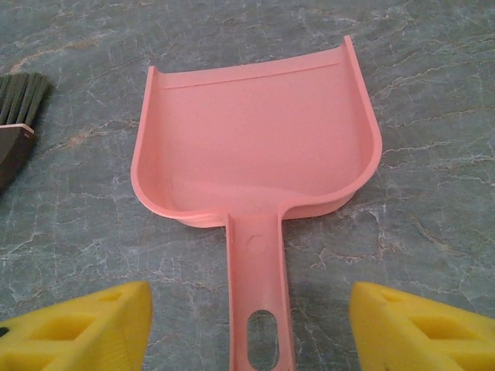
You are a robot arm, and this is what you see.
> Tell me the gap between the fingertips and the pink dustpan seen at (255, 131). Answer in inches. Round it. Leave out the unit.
5
